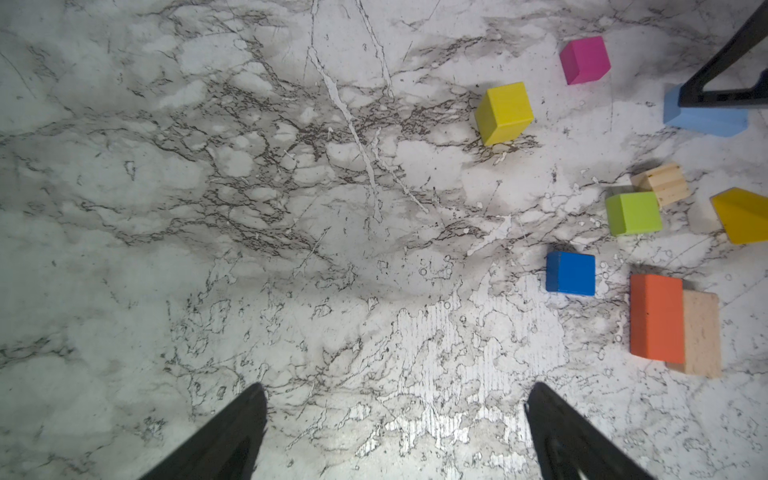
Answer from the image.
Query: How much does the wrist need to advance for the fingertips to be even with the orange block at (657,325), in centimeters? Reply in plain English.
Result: Counting only the direction the gripper points, the orange block at (657,325) is ahead of the jaw tips by 9.3 centimeters.
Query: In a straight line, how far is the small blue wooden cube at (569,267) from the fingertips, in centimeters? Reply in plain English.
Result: The gap from the gripper tips to the small blue wooden cube at (569,267) is around 17.8 centimeters.
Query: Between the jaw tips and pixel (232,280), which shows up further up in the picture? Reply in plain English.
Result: In the picture, pixel (232,280) appears further up.
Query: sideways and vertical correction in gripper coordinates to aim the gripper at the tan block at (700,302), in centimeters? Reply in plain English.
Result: To line the gripper up with the tan block at (700,302) in its own frame, it should move 24.0 centimeters right and 4.2 centimeters down.
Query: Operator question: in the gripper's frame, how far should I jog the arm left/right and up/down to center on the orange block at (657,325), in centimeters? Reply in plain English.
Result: To line the gripper up with the orange block at (657,325) in its own frame, it should move 20.1 centimeters right and 5.4 centimeters down.
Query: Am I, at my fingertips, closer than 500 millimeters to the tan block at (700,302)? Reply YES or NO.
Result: YES
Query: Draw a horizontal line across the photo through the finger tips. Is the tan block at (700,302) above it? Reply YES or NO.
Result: YES.
